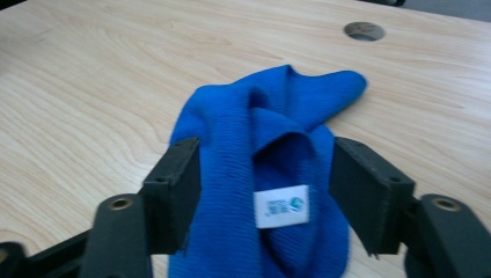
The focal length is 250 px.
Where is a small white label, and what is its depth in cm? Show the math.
Pixel: (280, 204)
Endpoints: (279, 189), (284, 224)
Apparent size = sqrt((284 - 279)^2 + (224 - 189)^2) = 35 px
Actual size ≈ 2.1 cm
Depth = focal length * actual size / apparent size = 250 * 2.1 / 35 = 15.0 cm
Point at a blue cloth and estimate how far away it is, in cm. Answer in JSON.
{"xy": [256, 118], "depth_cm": 17.1}
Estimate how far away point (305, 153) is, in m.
0.166
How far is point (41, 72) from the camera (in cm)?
30.1
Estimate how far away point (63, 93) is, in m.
0.273
